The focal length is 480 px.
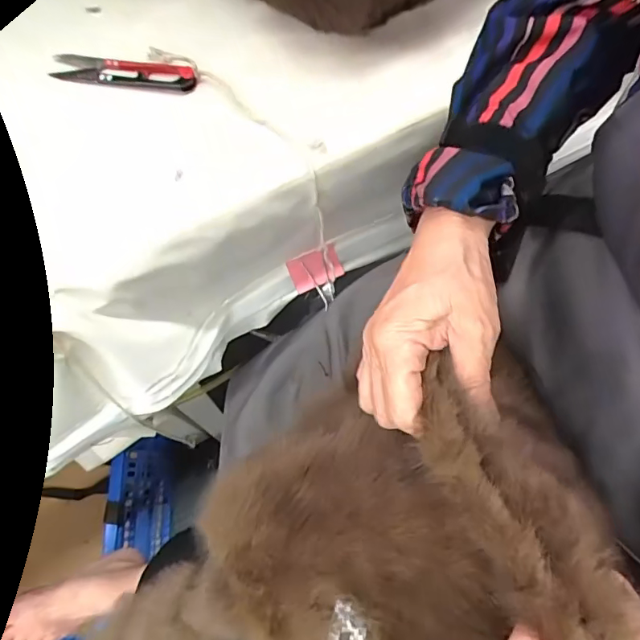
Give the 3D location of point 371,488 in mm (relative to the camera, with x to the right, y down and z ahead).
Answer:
(27, 86, 244)

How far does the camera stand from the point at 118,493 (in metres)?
0.709

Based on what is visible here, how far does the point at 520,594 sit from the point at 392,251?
0.345 meters

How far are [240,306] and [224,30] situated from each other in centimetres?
23.6

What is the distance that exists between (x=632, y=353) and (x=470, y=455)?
9.6cm

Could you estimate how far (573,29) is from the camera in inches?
9.75

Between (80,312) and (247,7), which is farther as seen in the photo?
(247,7)

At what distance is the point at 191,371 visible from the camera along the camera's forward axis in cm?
40.9

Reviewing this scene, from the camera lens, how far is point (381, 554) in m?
0.238

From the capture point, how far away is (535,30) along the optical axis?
0.254m

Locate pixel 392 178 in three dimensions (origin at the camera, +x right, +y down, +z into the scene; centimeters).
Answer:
(6.0, -11.6, 39.1)

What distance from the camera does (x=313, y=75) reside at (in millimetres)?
408

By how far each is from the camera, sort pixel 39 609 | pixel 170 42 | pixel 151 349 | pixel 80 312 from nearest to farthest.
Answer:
pixel 80 312 → pixel 151 349 → pixel 170 42 → pixel 39 609

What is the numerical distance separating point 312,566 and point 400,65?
367 millimetres

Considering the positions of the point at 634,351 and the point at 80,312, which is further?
the point at 80,312

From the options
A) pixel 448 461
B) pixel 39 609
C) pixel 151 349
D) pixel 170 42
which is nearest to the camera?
pixel 448 461

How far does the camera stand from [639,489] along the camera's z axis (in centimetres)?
24.4

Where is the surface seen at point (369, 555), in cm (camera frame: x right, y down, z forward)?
(2.5, 11.7, 23.8)

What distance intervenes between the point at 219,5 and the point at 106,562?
2.177ft

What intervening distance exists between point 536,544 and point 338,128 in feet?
1.297

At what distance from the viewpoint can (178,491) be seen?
0.991 m

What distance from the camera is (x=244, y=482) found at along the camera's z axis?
275 millimetres

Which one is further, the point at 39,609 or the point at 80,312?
the point at 39,609
